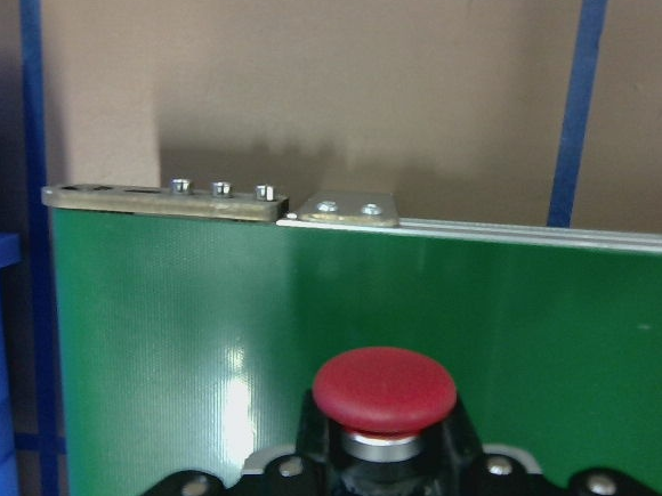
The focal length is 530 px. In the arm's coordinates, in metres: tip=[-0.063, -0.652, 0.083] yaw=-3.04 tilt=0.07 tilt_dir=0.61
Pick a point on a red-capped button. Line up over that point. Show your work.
Red-capped button: at (386, 391)
Spot straight below the gripper: (388, 420)
Gap right in the picture ≈ 0.000 m
Gap up in the picture ≈ 0.018 m
Picture right, in the arm's axes = (cos(yaw), sin(yaw)) = (cos(-3.04), sin(-3.04)) = (-0.995, -0.101)
Picture up, in the arm's axes = (-sin(yaw), cos(yaw)) = (0.101, -0.995)
Move = gap right * picture right + gap up * picture up = 0.000 * (-0.995, -0.101) + 0.018 * (0.101, -0.995) = (0.002, -0.018) m
Goal = tip + move = (-0.063, -0.652) + (0.002, -0.018) = (-0.061, -0.670) m
Length of the move = sqrt(0.002^2 + (-0.018)^2) = 0.018 m
Lined up already (within 0.02 m)? 0.018 < 0.02, so yes
